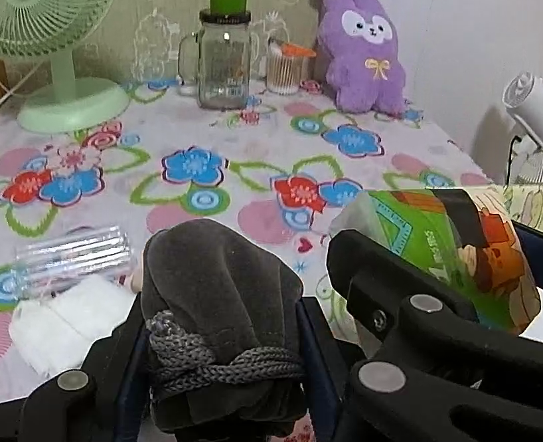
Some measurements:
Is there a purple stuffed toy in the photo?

Yes, there is.

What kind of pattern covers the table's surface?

It has a floral pattern with red, blue and pink flowers and green curling stems.

does the point at column 309, row 116 sit closer to the lens than the grey pouch at column 220, row 300 does
Return a boolean.

False

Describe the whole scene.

A black gripper reaches over a decorated table, with a dark grey drawstring pouch between its fingers. Nearby are a clear plastic bottle on its side, a crumpled white item and a colourful packet. A green fan, a glass container with a green top and a purple plush toy stand towards the back.

The point at column 461, row 228 nearer to the lens than the point at column 135, row 205? Return a boolean.

True

Please tell me whether the point at column 492, row 40 or the point at column 111, row 171 is farther from the camera.

The point at column 492, row 40

